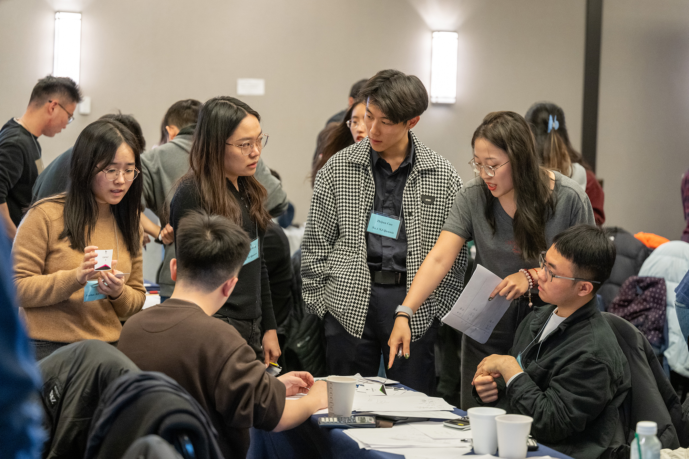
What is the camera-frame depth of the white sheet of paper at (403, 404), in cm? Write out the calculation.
Edge pixels: (352, 407), (455, 407)
Physical span across the view ~ 25.6 cm
Span in pixels = 455 - 352 = 103 px
Focal length ~ 1970 px
Distance = focal length * physical span / span in pixels = 1970 * 25.6 / 103 = 489.6 cm
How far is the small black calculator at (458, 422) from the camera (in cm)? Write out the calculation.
Edge pixels: (443, 424), (469, 418)
Physical span across the view ~ 6.3 cm
Span in pixels = sqrt((469 - 443)**2 + (424 - 418)**2) = 27 px
Distance = focal length * physical span / span in pixels = 1970 * 6.3 / 27 = 459.7 cm
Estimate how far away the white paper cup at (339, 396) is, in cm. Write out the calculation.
Edge pixels: (341, 376), (341, 416)
Physical span across the view ~ 9.9 cm
Span in pixels = 416 - 376 = 40 px
Distance = focal length * physical span / span in pixels = 1970 * 9.9 / 40 = 487.6 cm
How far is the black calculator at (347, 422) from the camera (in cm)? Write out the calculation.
Edge pixels: (317, 422), (375, 421)
Physical span across the view ~ 14.0 cm
Span in pixels = sqrt((375 - 317)**2 + (422 - 421)**2) = 58 px
Distance = focal length * physical span / span in pixels = 1970 * 14.0 / 58 = 475.5 cm
